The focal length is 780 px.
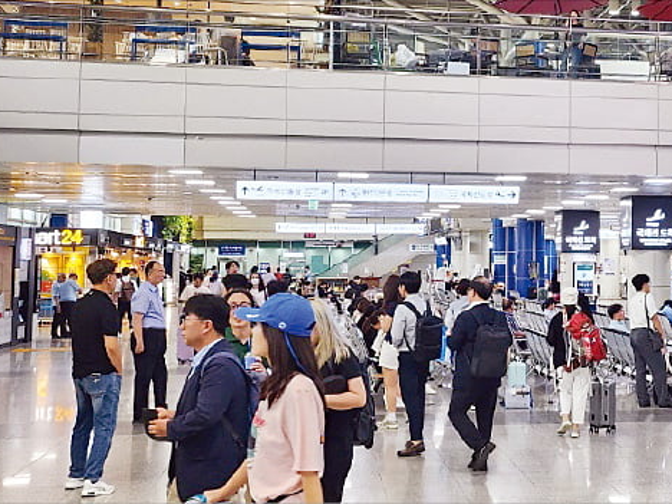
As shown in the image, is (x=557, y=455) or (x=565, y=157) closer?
(x=557, y=455)

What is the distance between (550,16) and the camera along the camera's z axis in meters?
13.6

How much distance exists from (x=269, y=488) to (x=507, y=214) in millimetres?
21673

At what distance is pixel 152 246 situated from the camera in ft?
98.6

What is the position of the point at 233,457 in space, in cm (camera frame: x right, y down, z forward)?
(-41, 82, 316)

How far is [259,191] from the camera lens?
1299 cm

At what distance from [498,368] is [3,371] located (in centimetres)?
990

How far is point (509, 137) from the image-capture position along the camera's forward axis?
41.8 ft

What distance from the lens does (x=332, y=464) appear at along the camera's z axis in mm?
3520

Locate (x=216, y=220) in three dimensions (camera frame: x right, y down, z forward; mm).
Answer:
(-7805, -2067, 52016)

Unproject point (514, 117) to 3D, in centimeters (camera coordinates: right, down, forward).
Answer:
(294, -222, 1273)

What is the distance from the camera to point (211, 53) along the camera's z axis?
42.1 feet

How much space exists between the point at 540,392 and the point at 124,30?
8457mm

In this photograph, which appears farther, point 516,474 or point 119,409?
point 119,409

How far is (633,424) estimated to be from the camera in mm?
8737

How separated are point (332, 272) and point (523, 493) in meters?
42.5

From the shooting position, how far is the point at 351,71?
1269 centimetres

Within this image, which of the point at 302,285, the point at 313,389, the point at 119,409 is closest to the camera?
the point at 313,389

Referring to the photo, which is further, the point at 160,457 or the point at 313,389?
the point at 160,457

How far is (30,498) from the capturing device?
6.02 meters

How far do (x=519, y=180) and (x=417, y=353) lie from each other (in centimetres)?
784

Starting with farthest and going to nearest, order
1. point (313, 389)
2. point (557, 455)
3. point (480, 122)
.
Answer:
point (480, 122) → point (557, 455) → point (313, 389)

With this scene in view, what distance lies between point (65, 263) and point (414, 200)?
1341 centimetres
